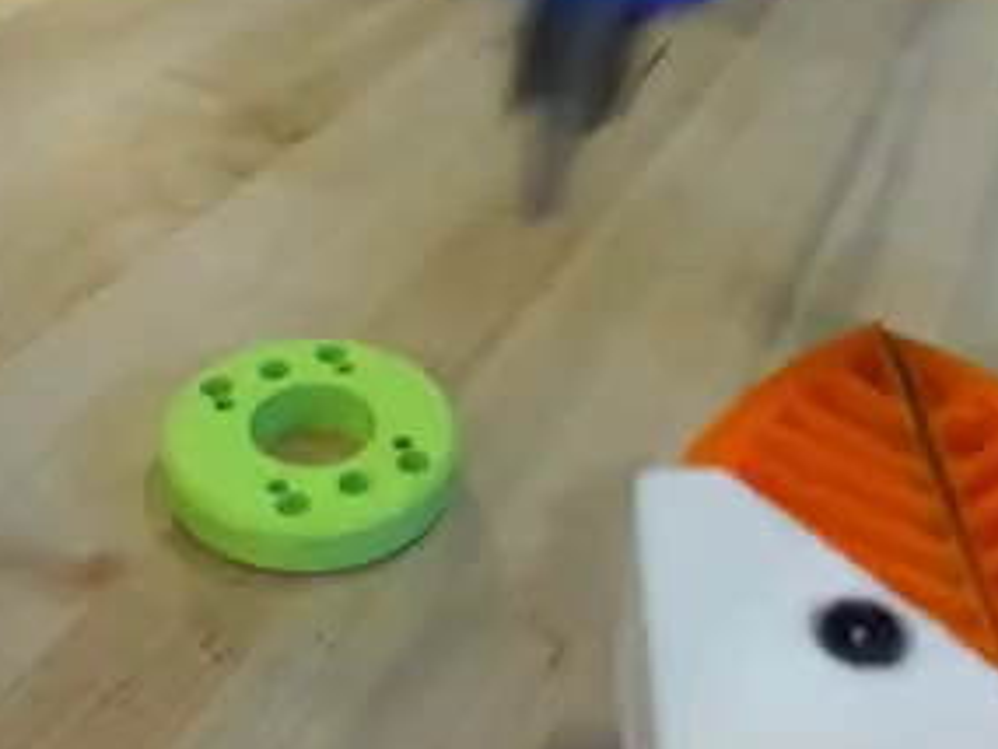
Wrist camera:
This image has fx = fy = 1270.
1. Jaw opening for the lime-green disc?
0.085 m.
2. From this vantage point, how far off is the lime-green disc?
0.408 m.
